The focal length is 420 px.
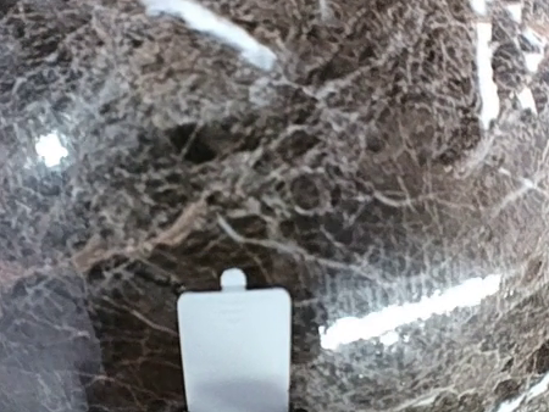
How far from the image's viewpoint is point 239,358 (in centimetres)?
8.8

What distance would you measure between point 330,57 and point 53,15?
2.35 inches

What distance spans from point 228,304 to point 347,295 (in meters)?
0.027

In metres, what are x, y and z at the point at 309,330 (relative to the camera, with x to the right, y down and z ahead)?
(0.008, 0.029, 0.094)

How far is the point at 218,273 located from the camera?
0.088 meters

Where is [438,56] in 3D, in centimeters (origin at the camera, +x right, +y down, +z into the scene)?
(3.8, -3.4, 8.8)

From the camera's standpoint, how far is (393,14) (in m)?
0.085

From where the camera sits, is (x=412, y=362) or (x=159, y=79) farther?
(x=412, y=362)

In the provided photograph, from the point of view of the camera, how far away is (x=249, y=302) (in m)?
0.088

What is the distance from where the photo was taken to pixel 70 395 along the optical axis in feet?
0.288

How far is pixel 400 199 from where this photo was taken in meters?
0.092

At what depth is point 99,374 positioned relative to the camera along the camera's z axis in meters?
0.088

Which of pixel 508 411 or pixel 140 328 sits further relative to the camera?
pixel 508 411

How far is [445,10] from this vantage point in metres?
0.086

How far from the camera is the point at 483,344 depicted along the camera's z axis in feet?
0.340

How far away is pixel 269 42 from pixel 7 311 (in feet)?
0.278

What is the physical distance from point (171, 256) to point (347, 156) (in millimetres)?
43

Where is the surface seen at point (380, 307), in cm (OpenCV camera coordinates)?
(2.5, 2.4, 9.6)

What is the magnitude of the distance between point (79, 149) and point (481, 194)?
0.093 meters
